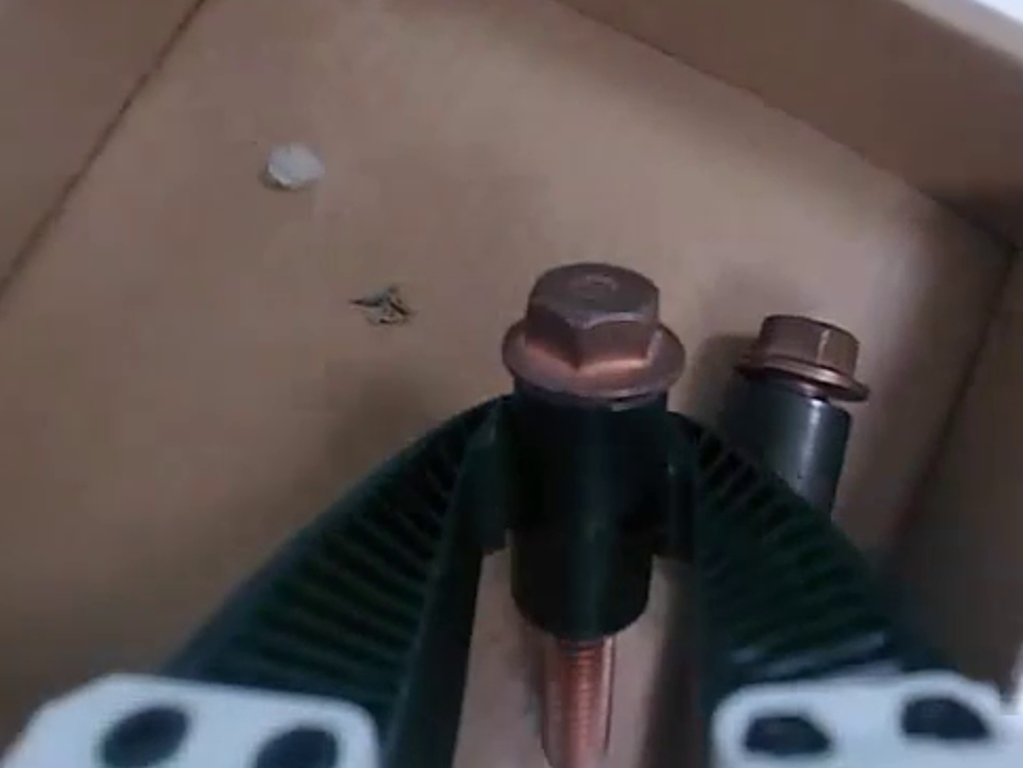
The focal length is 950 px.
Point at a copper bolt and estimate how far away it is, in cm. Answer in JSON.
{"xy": [591, 336], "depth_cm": 10.8}
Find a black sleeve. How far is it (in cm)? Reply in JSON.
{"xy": [578, 517], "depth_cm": 11.7}
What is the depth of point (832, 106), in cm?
15.6
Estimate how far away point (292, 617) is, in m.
0.088
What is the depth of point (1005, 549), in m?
0.127
